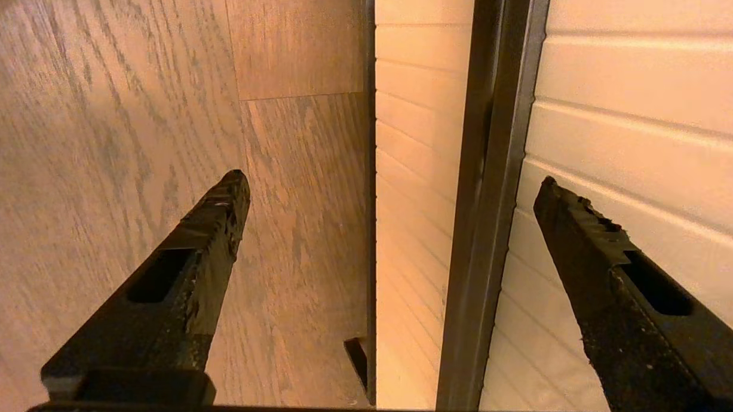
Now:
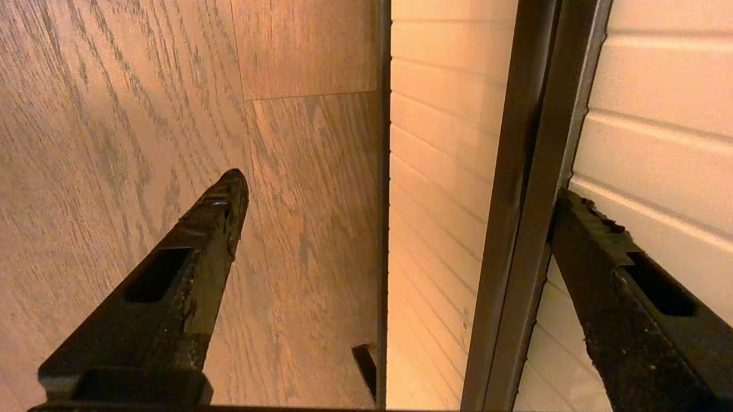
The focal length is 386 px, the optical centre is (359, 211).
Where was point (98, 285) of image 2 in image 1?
[99, 278]
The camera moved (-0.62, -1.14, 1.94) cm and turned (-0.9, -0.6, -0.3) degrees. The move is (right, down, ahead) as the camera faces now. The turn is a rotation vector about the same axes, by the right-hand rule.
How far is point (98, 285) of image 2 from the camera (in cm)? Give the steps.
Same point in image 1: (99, 278)
Lens distortion: small
With the camera's turn undone = (99, 278) rotated by (0.9, 0.6, 0.3) degrees = (105, 270)
Shift in y = 270 − 285 = -15 px
Pixels from centre = 270 − 211 = 59 px
Depth = (focal length × move down − pixels from centre × move ahead) / shift = (386 × (-1.14) − 59 × 1.94) / (-15) = (-440.04 − 114.46) / (-15) = -554.5 / (-15) = 37.0 cm
